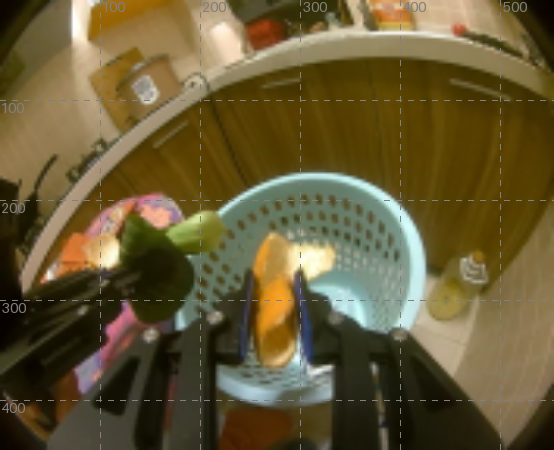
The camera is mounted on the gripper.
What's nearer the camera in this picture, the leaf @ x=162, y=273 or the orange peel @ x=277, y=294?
The orange peel
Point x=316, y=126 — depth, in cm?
Approx. 55.1 cm
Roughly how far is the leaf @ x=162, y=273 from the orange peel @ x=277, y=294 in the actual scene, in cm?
Approx. 7.4 cm
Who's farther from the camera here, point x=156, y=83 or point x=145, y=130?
Point x=156, y=83
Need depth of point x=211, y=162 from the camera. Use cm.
Approx. 71.3 cm
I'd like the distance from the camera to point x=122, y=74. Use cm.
Approx. 67.7 cm
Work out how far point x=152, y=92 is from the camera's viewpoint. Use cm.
Approx. 61.3 cm
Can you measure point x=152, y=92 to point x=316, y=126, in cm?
Approx. 65.3 cm
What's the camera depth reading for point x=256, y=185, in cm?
Approx. 89.4 cm
